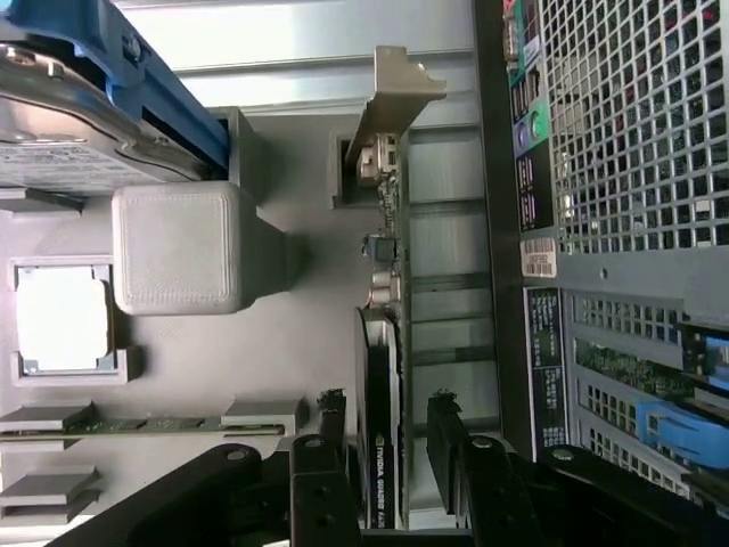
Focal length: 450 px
Operator: Find the real distance, not the image one, between the surface at (174,390) and the surface at (24,250). A rough figure will do. Tell me briefly.
Robot: Somewhere around 11 cm.
Operator: The surface at (542,80) is it farther from camera than the surface at (303,337)? Answer yes or no.
Robot: No
Operator: What's the range from the camera to the surface at (174,390)? A rough figure will do. Tell me briefly.
Robot: 23 cm or so.
Operator: I'm wondering how far the surface at (542,80) is from the surface at (394,215). A rough figure will do. Tell me briefly.
Robot: Roughly 9 cm.
Operator: Which is nearer to us in this shot, the surface at (604,290) or the surface at (425,312)? Tell me briefly.
Robot: Closer: the surface at (604,290)
Operator: checking depth order, the surface at (394,215) or the surface at (24,250) nearer the camera? Tell me briefly.
Robot: The surface at (394,215), it seems.
